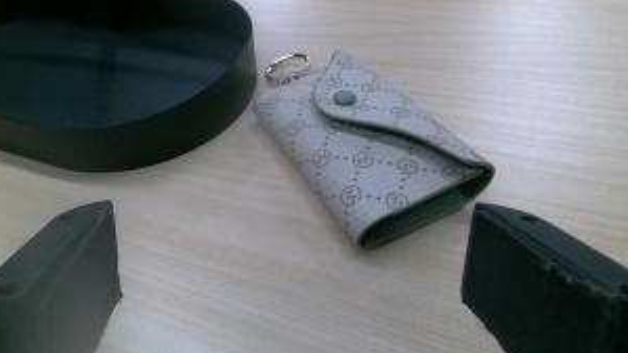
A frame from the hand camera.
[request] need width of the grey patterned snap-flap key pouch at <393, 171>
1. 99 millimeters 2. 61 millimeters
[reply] 2. 61 millimeters
